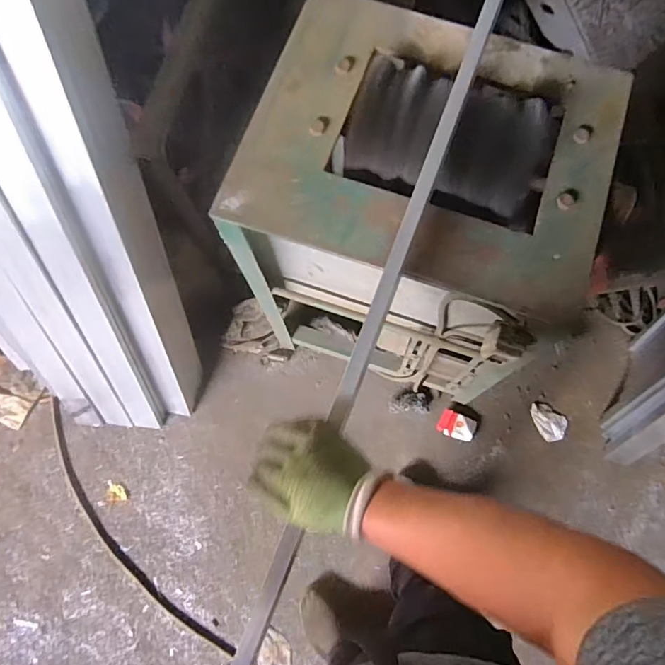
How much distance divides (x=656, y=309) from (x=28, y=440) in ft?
5.93

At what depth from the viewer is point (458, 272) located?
0.75 meters

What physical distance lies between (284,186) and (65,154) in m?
0.35

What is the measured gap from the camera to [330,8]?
854 millimetres

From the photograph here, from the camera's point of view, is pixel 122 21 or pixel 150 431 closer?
pixel 122 21

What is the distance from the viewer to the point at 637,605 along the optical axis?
11.41 inches

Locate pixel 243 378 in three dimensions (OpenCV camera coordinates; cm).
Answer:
(-25.1, 13.1, 143.1)

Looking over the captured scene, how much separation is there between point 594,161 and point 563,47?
0.87m

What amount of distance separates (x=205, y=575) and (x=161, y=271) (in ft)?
2.57

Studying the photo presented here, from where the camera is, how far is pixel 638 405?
1238 mm

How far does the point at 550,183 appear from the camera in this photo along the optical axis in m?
0.77

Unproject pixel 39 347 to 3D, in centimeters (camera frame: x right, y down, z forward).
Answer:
(-65.2, 3.5, 115.7)

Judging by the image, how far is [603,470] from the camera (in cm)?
132.9

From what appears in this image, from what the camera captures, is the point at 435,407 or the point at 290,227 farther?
the point at 435,407

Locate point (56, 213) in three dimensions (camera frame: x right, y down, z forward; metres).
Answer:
(-0.473, -0.205, 0.890)

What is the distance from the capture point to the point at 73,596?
1286mm

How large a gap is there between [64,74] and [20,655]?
133.1cm

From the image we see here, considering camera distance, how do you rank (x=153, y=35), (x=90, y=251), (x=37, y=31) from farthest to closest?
(x=153, y=35), (x=90, y=251), (x=37, y=31)

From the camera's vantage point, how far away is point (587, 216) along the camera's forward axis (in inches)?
29.41

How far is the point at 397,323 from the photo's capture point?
1034 mm

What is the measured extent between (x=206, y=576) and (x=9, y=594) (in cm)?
48.4

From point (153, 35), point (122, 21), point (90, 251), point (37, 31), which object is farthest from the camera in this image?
point (153, 35)

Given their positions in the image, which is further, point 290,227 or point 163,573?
point 163,573
